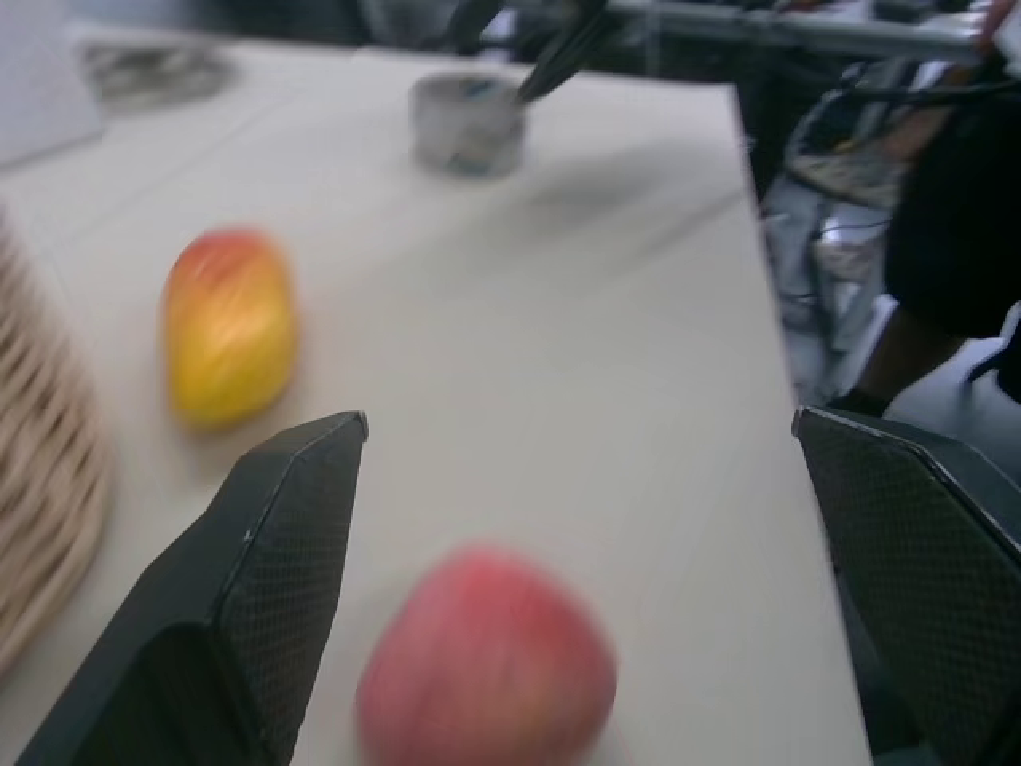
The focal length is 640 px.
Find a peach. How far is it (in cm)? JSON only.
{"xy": [487, 672], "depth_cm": 13.1}
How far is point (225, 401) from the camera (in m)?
0.22
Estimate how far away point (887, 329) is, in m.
1.05
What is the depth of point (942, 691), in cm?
6.8
